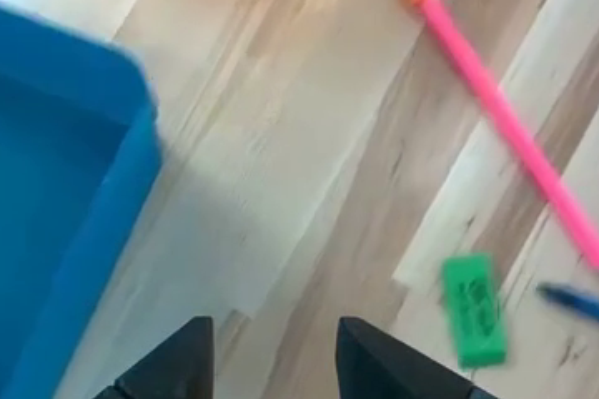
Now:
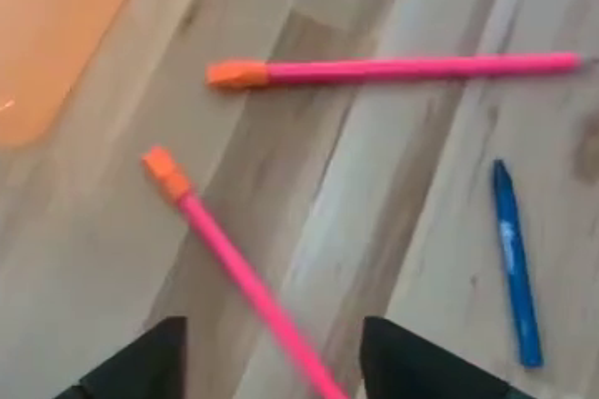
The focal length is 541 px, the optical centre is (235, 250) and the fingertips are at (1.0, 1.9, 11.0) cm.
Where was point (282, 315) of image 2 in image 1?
[503, 102]
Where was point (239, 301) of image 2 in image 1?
[462, 92]
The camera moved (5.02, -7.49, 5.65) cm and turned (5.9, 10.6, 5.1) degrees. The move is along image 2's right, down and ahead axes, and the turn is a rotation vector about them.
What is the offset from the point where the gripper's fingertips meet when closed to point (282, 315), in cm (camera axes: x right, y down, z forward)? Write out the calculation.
Match in image 1: (503, 102)
Lens distortion: small
With the camera's turn undone = (503, 102) rotated by (-5.9, -10.6, -5.1) degrees = (373, 151)
Shift in y = 151 - 315 = -164 px
Pixels from centre = 151 - 250 = -99 px
Depth = (focal length * move down - pixels from centre * move ahead) / shift = (541 * (-7.49) - (-99) * 5.65) / (-164) = (-4052.09 - (-559.35)) / (-164) = -3492.74 / (-164) = 21.3 cm
Right of the camera = (x - centre x) * depth / focal length = (282 - 235) * 21.3 / 541 = 1.9 cm
Down from the camera = (y - centre y) * depth / focal length = (315 - 250) * 21.3 / 541 = 2.6 cm
Offset = (right, down, depth) - fingertips = (1.9, 2.6, 21.3) - (1.0, 1.9, 11.0) = (0.9, 0.7, 10.3) cm
Between the fingers? no
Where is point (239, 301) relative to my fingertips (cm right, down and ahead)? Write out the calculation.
Match in image 1: (462, 92)
Lens distortion: small
With the camera's turn undone = (462, 92) rotated by (-5.9, -10.6, -5.1) degrees = (337, 144)
Shift in y = 144 - 301 = -157 px
Pixels from centre = 144 - 250 = -106 px
Depth = (focal length * move down - pixels from centre * move ahead) / shift = (541 * (-7.49) - (-106) * 5.65) / (-157) = (-4052.09 - (-598.9)) / (-157) = -3453.19 / (-157) = 22.0 cm
Right of the camera = (x - centre x) * depth / focal length = (239 - 235) * 22.0 / 541 = 0.2 cm
Down from the camera = (y - centre y) * depth / focal length = (301 - 250) * 22.0 / 541 = 2.1 cm
Offset = (right, down, depth) - fingertips = (0.2, 2.1, 22.0) - (1.0, 1.9, 11.0) = (-0.8, 0.2, 11.0) cm
Between the fingers? no
